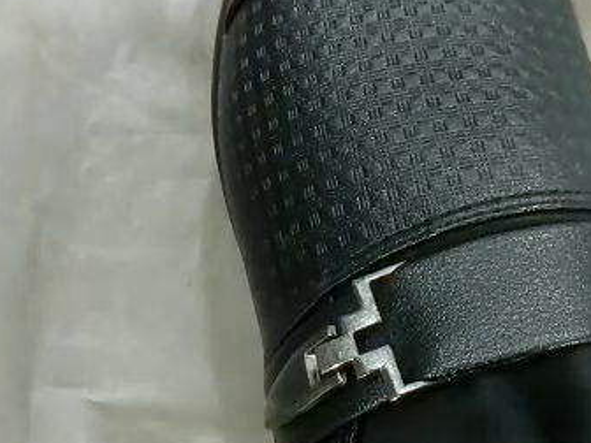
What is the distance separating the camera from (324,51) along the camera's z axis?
111mm

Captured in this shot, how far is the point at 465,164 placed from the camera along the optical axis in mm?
100

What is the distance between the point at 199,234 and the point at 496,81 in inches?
5.24

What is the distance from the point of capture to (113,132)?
20.5 cm

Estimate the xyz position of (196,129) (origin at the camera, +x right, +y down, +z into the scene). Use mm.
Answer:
(-33, -32, 213)

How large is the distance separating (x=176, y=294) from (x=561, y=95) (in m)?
0.15

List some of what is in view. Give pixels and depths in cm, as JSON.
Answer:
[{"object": "buckle", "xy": [350, 355], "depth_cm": 9.7}]

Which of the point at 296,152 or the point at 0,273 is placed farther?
the point at 0,273

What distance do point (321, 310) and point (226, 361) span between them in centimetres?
12.8

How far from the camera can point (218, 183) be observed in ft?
0.71

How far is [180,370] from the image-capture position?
0.22 m

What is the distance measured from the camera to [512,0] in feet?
0.37

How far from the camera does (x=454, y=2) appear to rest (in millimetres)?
110

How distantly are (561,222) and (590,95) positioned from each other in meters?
0.03

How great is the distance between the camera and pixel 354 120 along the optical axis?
0.11 meters

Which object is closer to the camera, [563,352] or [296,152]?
[563,352]

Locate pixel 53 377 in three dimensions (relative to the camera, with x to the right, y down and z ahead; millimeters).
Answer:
(-80, 50, 195)

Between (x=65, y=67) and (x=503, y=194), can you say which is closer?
(x=503, y=194)
